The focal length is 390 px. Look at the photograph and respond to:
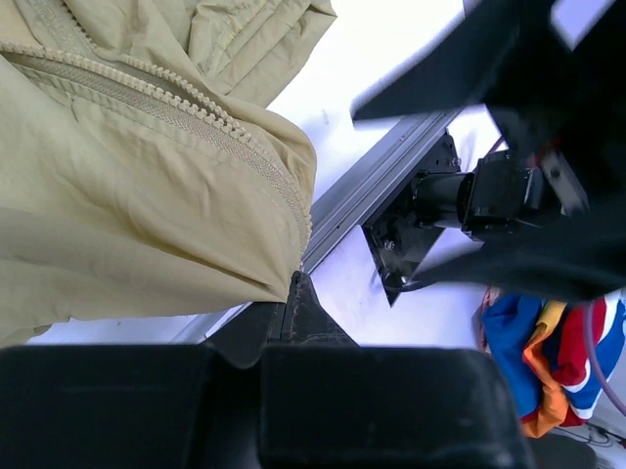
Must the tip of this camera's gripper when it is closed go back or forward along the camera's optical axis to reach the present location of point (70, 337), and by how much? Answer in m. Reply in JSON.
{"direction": "forward", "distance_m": 0.073}

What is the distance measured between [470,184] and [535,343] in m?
0.327

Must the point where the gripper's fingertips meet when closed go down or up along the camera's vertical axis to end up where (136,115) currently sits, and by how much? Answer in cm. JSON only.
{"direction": "up", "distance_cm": 6.4}

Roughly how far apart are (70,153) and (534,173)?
1.171 ft

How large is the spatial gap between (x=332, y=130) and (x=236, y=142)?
0.736ft

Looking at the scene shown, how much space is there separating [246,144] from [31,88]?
8.7 cm

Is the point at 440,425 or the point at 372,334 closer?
the point at 440,425

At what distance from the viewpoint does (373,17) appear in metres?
0.374

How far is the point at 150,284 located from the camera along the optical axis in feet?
0.495

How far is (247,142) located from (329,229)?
226 millimetres

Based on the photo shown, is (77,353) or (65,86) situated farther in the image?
(65,86)

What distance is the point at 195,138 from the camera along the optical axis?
14.5cm

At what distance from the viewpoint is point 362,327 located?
0.412m

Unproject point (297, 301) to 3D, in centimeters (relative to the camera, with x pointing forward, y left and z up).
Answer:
(10.9, 0.2, -1.8)

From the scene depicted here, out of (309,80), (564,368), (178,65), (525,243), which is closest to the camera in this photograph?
(525,243)

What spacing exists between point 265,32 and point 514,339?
556 mm

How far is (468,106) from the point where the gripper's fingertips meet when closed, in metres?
0.131

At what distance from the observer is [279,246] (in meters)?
0.144

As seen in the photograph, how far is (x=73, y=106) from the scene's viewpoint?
0.488 ft

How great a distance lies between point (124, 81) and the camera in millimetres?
142

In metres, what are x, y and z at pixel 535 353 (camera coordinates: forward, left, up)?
(0.585, -0.354, -0.177)

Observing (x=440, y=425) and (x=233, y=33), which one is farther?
(x=233, y=33)

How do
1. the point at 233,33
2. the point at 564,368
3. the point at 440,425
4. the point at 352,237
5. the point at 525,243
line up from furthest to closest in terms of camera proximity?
1. the point at 564,368
2. the point at 352,237
3. the point at 233,33
4. the point at 525,243
5. the point at 440,425

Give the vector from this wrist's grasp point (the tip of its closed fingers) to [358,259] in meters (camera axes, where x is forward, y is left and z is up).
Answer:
(0.245, -0.059, -0.005)

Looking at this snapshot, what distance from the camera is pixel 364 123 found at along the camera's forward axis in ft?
0.620

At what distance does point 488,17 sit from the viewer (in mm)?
156

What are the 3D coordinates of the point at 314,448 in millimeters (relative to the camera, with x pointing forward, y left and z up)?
(29, -1, -16)
